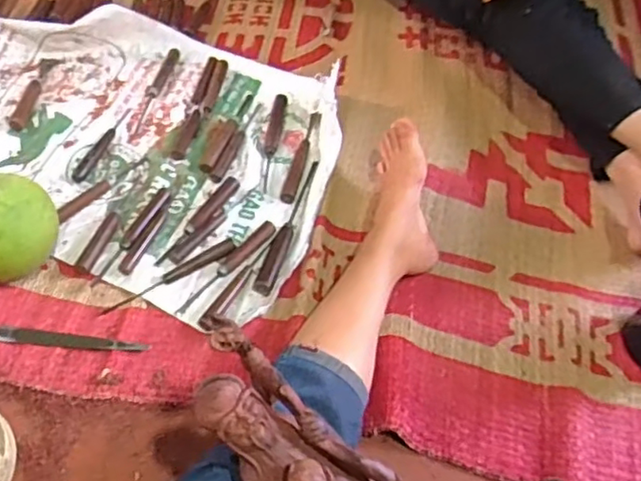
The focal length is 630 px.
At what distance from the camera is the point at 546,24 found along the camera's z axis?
3.098 feet

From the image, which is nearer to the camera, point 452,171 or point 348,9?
point 452,171

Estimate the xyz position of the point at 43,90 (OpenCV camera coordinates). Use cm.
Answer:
(-44.2, -23.8, 95.7)

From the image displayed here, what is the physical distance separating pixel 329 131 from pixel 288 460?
0.578 m

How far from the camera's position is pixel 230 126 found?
3.169 ft

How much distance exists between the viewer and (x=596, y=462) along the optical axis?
0.745 metres

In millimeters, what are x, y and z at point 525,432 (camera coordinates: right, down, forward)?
(229, 221, 750)

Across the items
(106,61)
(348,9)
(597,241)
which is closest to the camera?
(597,241)

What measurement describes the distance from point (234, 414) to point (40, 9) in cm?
89.6

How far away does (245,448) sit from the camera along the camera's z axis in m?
0.486

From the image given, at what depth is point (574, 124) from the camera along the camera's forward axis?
98.5cm

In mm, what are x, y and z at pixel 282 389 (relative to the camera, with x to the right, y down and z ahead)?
(-33, 123, 510)

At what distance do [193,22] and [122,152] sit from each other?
325mm

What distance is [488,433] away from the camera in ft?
2.447

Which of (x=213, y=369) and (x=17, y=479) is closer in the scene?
(x=17, y=479)

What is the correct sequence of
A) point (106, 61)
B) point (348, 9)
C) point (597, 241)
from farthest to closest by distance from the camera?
1. point (348, 9)
2. point (106, 61)
3. point (597, 241)

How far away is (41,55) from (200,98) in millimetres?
281

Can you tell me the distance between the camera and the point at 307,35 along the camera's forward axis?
1124mm

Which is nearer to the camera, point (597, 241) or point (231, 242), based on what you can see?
point (231, 242)

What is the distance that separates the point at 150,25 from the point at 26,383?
0.621 m

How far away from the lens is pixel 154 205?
2.807 ft

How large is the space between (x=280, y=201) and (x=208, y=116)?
19.7 cm

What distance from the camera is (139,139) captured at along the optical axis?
0.926 m
